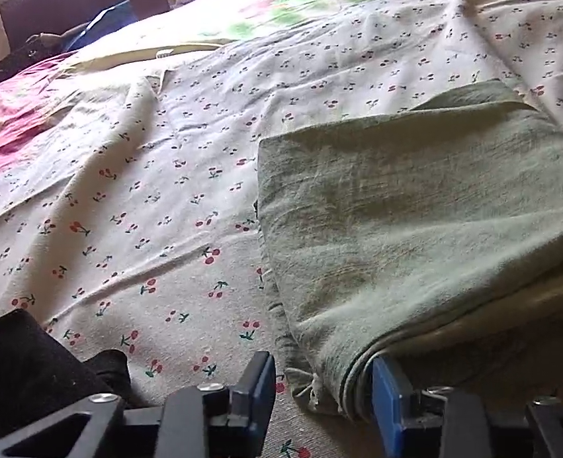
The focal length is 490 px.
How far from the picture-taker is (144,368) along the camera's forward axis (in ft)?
0.858

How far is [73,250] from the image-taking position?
1.216ft

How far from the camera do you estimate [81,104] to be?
27.30 inches

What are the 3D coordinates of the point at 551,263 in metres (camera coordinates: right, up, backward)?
(0.101, -0.012, -0.166)

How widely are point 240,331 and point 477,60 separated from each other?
31.3cm

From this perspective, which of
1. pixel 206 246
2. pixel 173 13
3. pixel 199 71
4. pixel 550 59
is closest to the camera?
pixel 206 246

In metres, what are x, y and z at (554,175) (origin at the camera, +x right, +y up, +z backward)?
(0.143, 0.030, -0.230)

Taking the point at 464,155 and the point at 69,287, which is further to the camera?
the point at 69,287

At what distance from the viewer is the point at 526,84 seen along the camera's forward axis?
1.232 ft

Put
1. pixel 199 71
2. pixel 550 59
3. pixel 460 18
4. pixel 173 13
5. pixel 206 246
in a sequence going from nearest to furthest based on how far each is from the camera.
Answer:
1. pixel 206 246
2. pixel 550 59
3. pixel 460 18
4. pixel 199 71
5. pixel 173 13

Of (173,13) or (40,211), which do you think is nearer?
(40,211)

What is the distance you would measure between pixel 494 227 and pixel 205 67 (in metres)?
0.504

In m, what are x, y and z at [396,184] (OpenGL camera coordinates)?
(0.062, 0.024, -0.263)

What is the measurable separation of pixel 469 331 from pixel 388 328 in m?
0.029

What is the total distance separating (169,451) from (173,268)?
0.814ft

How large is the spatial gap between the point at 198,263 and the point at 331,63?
0.307 metres

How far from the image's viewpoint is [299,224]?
25.7cm

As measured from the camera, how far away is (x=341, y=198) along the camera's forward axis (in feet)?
0.864

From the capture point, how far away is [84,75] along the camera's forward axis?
870mm

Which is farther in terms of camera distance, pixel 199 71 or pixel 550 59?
pixel 199 71

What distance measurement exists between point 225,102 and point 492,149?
33.7 centimetres

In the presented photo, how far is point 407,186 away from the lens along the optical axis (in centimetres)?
26.0

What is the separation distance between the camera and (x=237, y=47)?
0.626 meters
